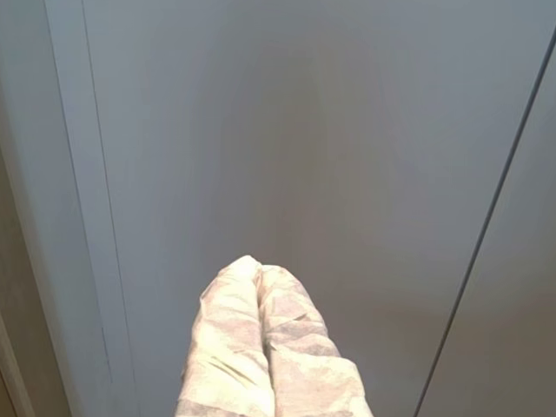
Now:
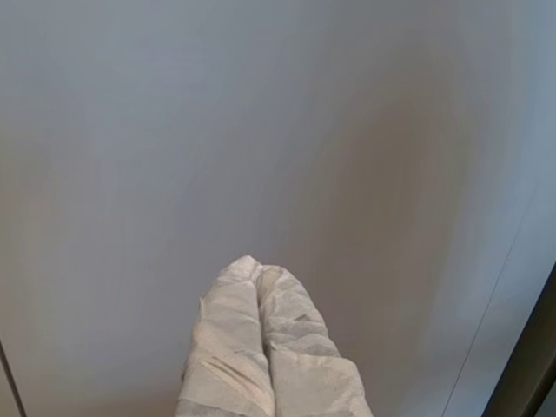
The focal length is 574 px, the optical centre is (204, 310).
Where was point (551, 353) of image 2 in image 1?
out of view
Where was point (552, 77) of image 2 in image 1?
out of view
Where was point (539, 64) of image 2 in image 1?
out of view
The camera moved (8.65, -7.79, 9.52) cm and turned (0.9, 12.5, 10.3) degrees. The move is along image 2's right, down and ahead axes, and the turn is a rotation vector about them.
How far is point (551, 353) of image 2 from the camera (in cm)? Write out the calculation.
Match in image 1: out of view, so can't triangulate
Estimated depth ≈ 63.6 cm
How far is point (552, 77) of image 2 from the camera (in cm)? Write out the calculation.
Match in image 1: out of view, so can't triangulate
Estimated depth ≈ 41.5 cm
